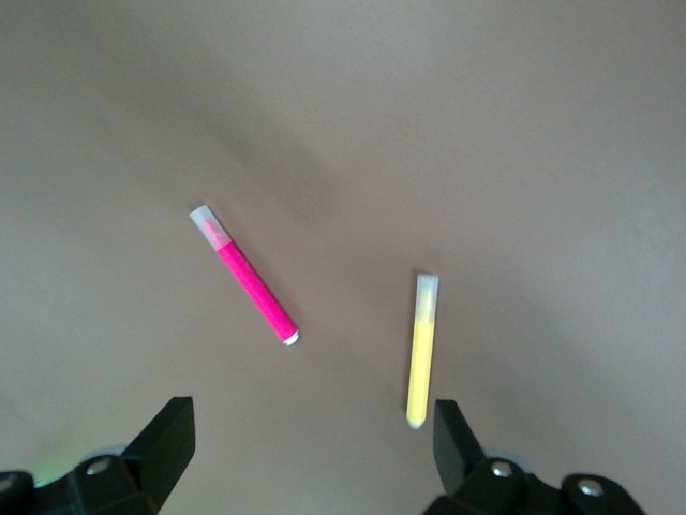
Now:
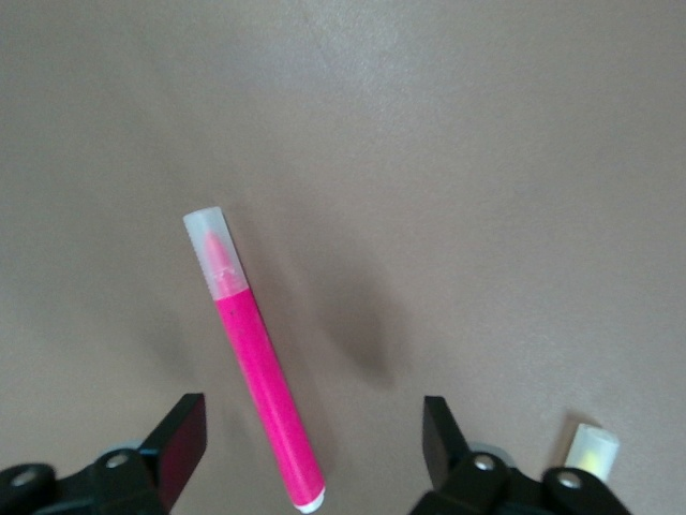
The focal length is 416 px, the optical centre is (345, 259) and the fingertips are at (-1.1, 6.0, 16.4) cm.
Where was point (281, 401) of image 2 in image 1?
[262, 292]
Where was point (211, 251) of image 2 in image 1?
[207, 227]
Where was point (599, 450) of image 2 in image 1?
[428, 290]
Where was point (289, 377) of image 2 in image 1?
[263, 277]
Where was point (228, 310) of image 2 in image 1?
[223, 254]
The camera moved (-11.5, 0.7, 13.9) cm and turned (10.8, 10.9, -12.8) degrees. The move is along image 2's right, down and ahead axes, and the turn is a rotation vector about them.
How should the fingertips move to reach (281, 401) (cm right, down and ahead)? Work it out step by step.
In image 1: (262, 292)
Lens distortion: small
With the camera's turn undone = (262, 292) rotated by (-10.8, -10.9, 12.8) degrees = (157, 346)
Disparity in x = 157 - 281 = -124 px
Pixels from centre = 157 - 345 = -188 px
Depth = (focal length * move right - pixels from centre * move ahead) / disparity = (416 * (-11.5) - (-188) * 13.9) / (-124) = (-4784 - (-2613.2)) / (-124) = -2170.8 / (-124) = 17.5 cm
Right of the camera = (x - centre x) * depth / focal length = (281 - 345) * 17.5 / 416 = -2.7 cm
Down from the camera = (y - centre y) * depth / focal length = (401 - 259) * 17.5 / 416 = 6.0 cm
From the fingertips = (right, down, depth) - fingertips = (-2.7, 6.0, 17.5) - (-1.1, 6.0, 16.4) = (-1.6, 0.0, 1.1) cm
Between the fingers? maybe
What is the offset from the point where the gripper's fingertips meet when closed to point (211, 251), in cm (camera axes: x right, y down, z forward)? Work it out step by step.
In image 1: (207, 227)
Lens distortion: small
With the camera's turn undone = (207, 227) rotated by (-10.8, -10.9, 12.8) degrees = (116, 264)
Disparity in x = 116 - 211 = -95 px
Pixels from centre = 116 - 345 = -229 px
Depth = (focal length * move right - pixels from centre * move ahead) / disparity = (416 * (-11.5) - (-229) * 13.9) / (-95) = (-4784 - (-3183.1)) / (-95) = -1600.9 / (-95) = 16.9 cm
Right of the camera = (x - centre x) * depth / focal length = (211 - 345) * 16.9 / 416 = -5.4 cm
Down from the camera = (y - centre y) * depth / focal length = (251 - 259) * 16.9 / 416 = -0.3 cm
From the fingertips = (right, down, depth) - fingertips = (-5.4, -0.3, 16.9) - (-1.1, 6.0, 16.4) = (-4.3, -6.3, 0.5) cm
Between the fingers? no
